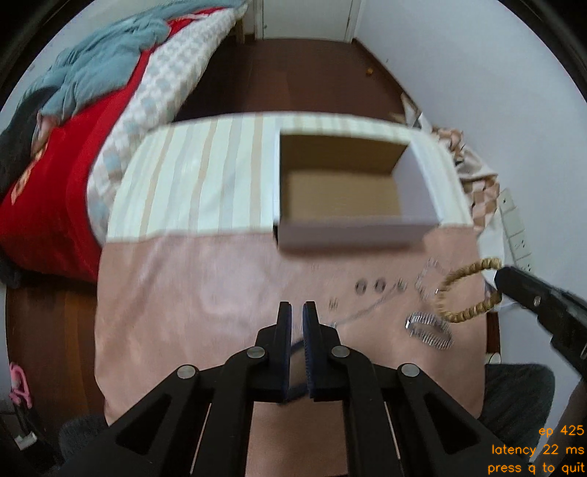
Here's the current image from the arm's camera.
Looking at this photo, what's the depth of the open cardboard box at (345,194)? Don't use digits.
Twenty-nine centimetres.
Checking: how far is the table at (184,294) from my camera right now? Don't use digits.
Twenty-three centimetres.
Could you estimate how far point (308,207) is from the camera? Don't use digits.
Twenty-eight centimetres.
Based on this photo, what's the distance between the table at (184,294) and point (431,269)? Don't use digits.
Thirty-one centimetres.
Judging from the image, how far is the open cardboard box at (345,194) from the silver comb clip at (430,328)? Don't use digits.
Twenty-one centimetres.
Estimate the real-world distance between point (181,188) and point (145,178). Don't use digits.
Eight centimetres.
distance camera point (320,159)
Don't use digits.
Twenty-eight centimetres.
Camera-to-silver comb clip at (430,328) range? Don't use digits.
Twenty-three centimetres.
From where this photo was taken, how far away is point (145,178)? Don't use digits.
Twenty-eight centimetres.
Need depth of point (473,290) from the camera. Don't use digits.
Twenty-five centimetres.
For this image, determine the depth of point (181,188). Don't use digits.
Twenty-eight centimetres.
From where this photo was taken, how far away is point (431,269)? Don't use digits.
Twenty-six centimetres.
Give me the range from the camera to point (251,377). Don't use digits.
Seven centimetres.
